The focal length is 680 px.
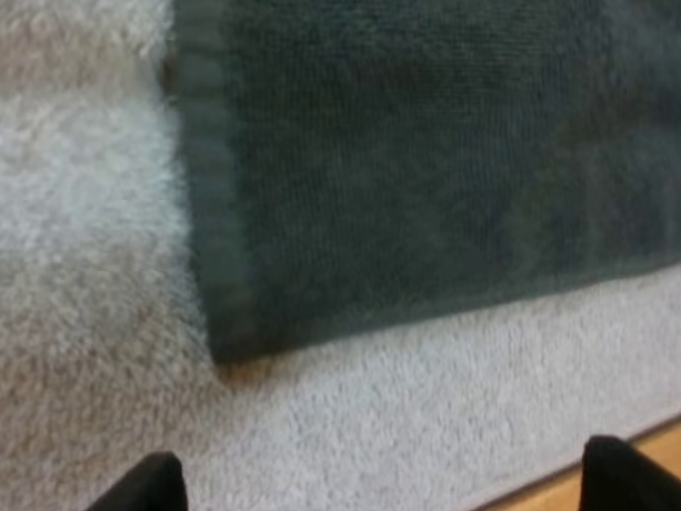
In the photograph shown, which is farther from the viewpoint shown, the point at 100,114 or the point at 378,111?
the point at 378,111

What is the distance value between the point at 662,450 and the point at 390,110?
0.198 m

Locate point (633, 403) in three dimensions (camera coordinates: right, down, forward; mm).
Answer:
(117, 59, 269)

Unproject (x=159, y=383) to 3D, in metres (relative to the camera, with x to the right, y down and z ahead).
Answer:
(-0.044, 0.031, 0.165)

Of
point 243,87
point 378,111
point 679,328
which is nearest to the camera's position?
point 243,87

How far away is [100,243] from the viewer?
15.3 centimetres

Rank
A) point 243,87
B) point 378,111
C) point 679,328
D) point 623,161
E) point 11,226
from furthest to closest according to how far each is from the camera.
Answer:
point 679,328 > point 623,161 > point 378,111 > point 243,87 > point 11,226

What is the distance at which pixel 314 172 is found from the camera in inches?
7.00

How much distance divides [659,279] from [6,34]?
0.237 metres

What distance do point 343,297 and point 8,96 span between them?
9.4 centimetres

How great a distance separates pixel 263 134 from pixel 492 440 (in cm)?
13.1

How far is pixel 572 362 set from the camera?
0.245 m

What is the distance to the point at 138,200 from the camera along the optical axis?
15.6 cm

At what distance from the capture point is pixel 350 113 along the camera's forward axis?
18.0 centimetres

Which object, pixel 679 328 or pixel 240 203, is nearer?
pixel 240 203

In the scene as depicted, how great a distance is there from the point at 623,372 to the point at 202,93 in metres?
0.194

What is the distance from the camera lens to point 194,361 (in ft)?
0.552

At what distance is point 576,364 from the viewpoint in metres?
0.246

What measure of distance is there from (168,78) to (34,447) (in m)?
0.087

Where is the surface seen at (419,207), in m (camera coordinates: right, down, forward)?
(0.023, -0.014, 0.197)

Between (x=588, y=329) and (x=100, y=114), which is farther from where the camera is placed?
(x=588, y=329)

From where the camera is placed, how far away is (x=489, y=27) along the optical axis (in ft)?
0.656

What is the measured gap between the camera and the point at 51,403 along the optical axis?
15.2cm
